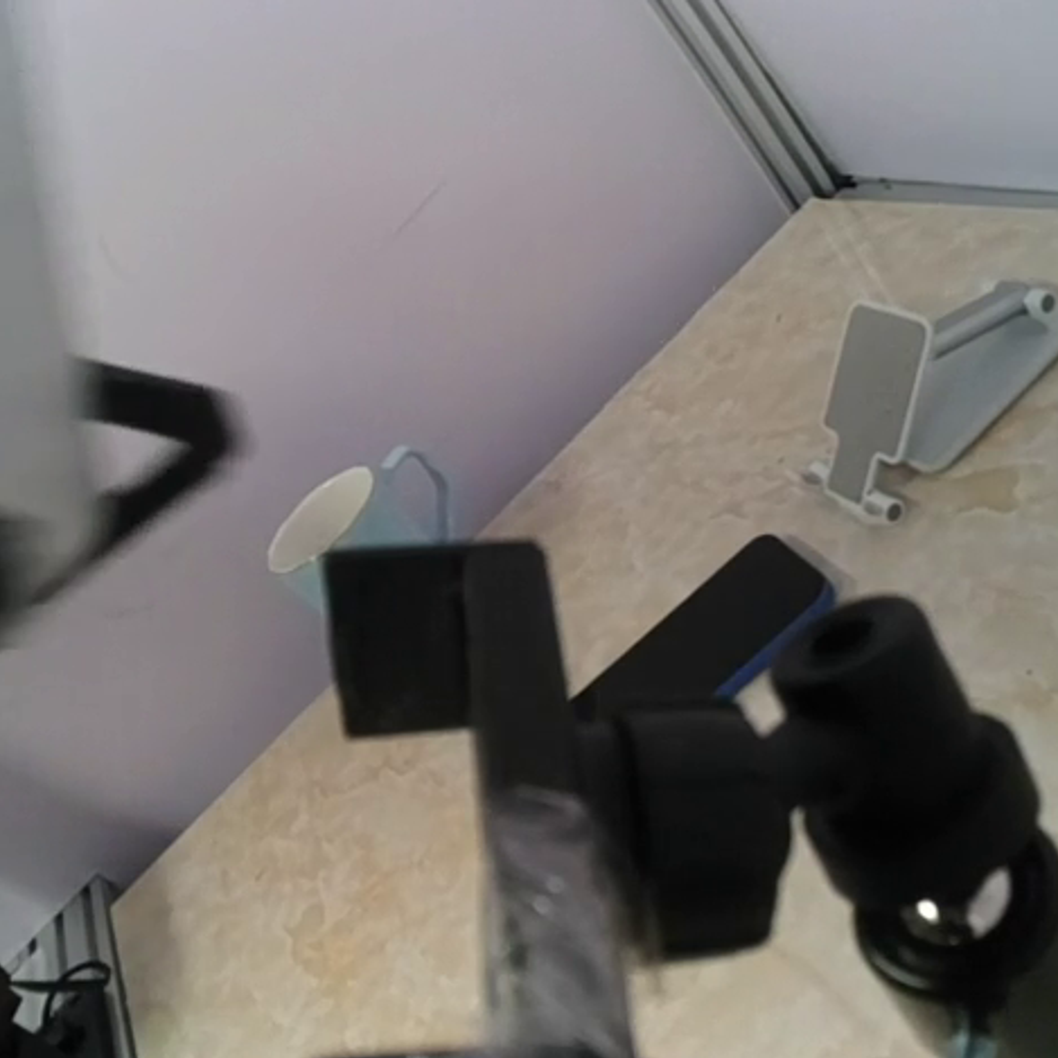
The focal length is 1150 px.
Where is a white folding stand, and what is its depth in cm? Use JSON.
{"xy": [894, 400], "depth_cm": 50.2}
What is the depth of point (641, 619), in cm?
58.9
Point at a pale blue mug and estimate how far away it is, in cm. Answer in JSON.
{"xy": [353, 513], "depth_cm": 67.0}
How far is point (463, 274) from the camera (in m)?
0.769
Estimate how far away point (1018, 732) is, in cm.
39.1
